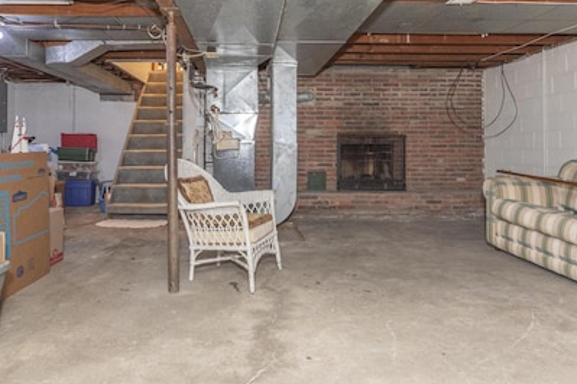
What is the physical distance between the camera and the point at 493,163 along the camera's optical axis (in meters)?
6.41

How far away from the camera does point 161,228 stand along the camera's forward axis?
198 inches

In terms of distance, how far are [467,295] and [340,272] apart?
93 cm

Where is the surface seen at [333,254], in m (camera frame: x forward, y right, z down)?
(4.07, 0.41, 0.60)

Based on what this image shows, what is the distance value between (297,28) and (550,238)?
8.75 ft

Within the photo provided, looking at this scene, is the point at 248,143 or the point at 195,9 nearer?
the point at 195,9

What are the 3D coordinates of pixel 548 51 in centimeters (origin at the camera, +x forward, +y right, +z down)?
(513, 300, -166)

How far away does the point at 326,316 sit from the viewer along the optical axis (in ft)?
8.45

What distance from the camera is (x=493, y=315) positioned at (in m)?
2.69

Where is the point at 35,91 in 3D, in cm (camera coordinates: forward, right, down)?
(708, -471, -187)

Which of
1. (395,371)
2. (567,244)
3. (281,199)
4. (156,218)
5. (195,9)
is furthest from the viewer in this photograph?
(156,218)

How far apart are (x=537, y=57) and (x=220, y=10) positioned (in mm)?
4301

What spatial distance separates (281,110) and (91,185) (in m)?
4.00

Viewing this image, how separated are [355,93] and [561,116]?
259 centimetres

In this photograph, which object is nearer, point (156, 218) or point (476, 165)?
point (156, 218)

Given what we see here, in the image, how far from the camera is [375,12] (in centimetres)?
348

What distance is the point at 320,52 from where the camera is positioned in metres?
4.33

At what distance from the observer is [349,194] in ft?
20.7

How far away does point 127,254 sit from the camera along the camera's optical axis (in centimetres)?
386

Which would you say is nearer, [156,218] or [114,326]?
[114,326]

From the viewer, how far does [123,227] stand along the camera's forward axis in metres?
5.04

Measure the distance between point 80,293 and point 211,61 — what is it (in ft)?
9.34

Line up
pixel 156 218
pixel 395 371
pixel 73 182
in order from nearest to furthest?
pixel 395 371 → pixel 156 218 → pixel 73 182
